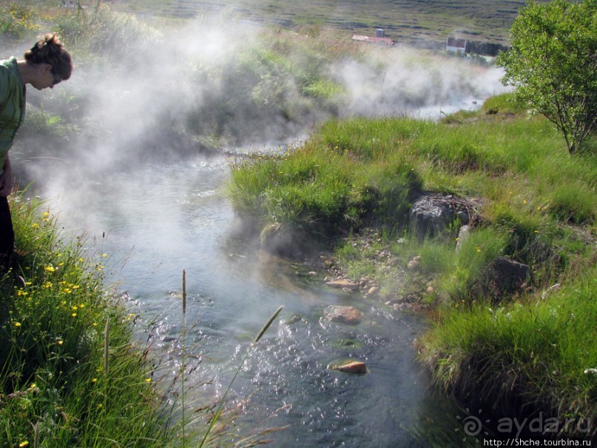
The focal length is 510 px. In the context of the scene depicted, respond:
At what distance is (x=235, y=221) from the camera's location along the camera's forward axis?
24.3 ft

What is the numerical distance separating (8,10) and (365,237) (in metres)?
10.4

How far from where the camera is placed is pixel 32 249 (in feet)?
13.3

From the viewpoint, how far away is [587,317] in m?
3.97

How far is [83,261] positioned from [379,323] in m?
2.96

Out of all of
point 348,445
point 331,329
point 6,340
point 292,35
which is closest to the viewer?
point 6,340

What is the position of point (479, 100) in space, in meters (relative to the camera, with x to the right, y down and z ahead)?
(7.86, -5.36, 22.00)

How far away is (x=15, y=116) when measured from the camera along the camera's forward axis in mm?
3320

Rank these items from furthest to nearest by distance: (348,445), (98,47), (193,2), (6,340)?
(193,2) → (98,47) → (348,445) → (6,340)

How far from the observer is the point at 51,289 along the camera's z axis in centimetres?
338

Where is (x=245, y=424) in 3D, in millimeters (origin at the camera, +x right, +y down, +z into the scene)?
(-375, 1433, 3627)

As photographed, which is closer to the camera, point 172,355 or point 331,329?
point 172,355

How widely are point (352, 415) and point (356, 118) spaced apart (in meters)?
8.25

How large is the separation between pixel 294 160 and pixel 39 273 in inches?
188

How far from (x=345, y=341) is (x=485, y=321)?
4.32 ft

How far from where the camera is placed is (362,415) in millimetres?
3906

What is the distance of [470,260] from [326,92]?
34.7 feet

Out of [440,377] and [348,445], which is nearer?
[348,445]

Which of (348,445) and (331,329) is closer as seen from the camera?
(348,445)

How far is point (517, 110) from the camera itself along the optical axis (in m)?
14.6

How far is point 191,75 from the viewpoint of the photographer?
1266cm

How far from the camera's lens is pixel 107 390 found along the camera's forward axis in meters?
2.93

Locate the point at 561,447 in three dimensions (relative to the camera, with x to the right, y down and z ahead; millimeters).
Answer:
(1831, 1557, 3537)
